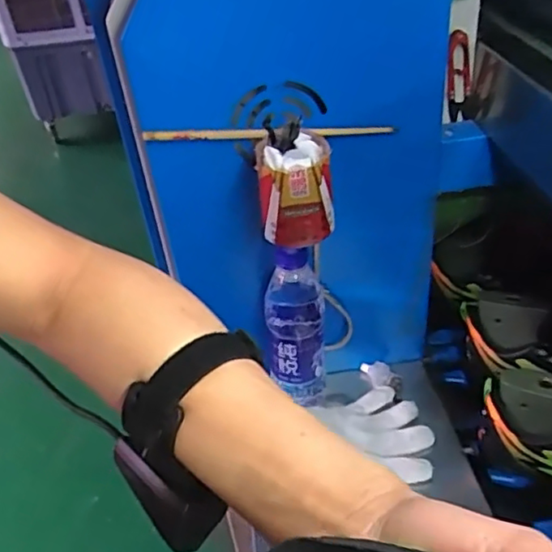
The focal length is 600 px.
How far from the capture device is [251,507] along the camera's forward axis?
0.893ft

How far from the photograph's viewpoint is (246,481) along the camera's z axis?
10.70 inches

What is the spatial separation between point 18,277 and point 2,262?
0.039 feet

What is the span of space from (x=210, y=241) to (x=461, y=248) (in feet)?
1.111

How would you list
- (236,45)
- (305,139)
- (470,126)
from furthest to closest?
(236,45) > (470,126) > (305,139)

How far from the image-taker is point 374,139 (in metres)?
0.558

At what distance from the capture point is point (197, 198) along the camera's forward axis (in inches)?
23.33

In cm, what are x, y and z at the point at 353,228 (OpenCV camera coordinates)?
(8.2, -5.0, 64.0)

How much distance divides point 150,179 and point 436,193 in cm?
28.9

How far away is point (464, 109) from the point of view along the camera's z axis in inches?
23.34

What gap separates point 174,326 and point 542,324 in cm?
50.6

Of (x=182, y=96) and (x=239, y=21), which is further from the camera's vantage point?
(x=182, y=96)

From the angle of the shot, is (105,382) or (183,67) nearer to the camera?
(105,382)

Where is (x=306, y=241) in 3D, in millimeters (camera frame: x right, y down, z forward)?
(27, -32, 538)

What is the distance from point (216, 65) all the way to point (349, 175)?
283 millimetres

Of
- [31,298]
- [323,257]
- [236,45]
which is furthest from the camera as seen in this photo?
[236,45]

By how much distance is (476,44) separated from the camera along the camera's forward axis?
548mm

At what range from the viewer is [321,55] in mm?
681

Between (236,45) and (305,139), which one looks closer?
(305,139)

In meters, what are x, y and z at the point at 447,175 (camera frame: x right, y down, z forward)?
(0.171, -0.100, 0.597)

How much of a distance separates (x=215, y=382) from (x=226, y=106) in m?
0.577

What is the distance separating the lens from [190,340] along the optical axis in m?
0.312

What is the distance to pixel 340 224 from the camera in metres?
0.636
